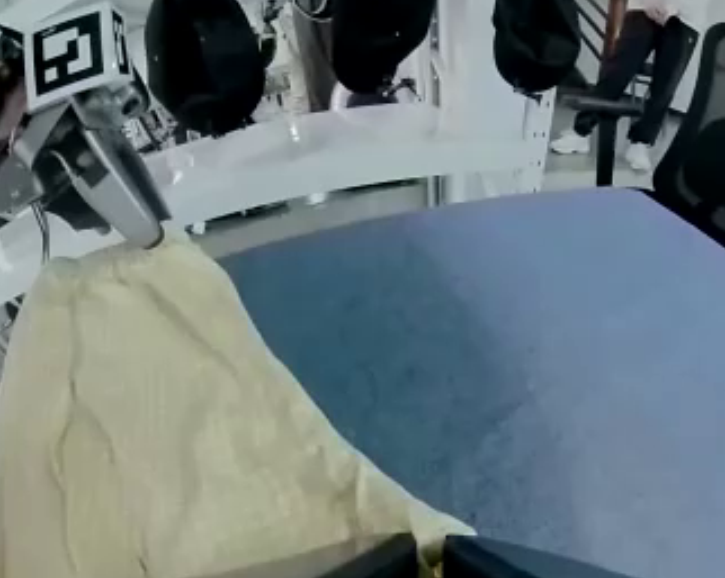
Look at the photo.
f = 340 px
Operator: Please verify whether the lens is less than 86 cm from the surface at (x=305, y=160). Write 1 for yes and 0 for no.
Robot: 1
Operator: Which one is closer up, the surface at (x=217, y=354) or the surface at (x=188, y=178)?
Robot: The surface at (x=217, y=354).
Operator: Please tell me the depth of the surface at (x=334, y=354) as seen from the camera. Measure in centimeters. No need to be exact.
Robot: About 19 cm.
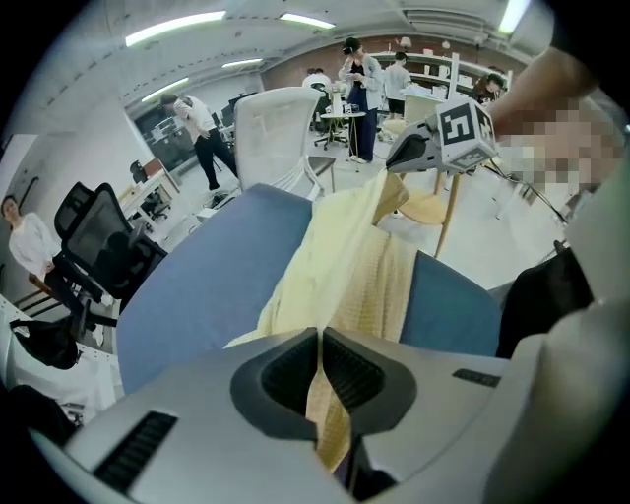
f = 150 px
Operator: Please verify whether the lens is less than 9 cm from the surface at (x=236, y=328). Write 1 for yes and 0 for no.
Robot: 0
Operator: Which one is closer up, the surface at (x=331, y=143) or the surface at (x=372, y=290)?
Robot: The surface at (x=372, y=290).
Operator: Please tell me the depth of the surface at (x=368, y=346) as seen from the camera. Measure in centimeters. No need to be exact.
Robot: About 8 cm.
